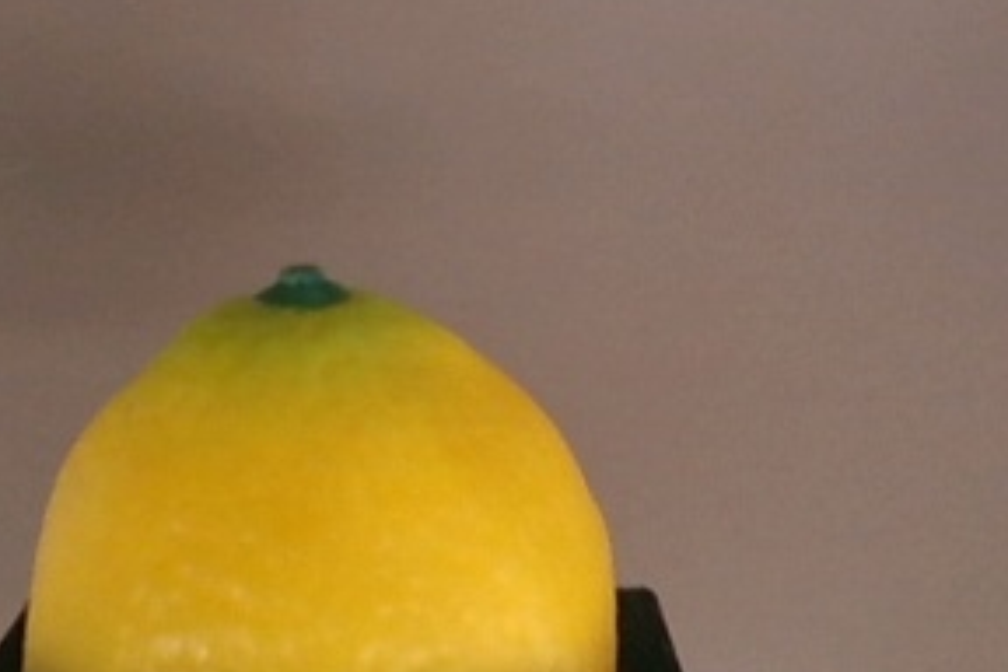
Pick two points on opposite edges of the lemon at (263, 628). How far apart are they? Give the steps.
Actual span ≈ 5.4 cm
Endpoints: (29, 628), (614, 628)
Apparent span = 614 − 29 = 585 px
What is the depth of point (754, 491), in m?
0.461
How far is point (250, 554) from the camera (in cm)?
11.4
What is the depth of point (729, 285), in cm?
43.3
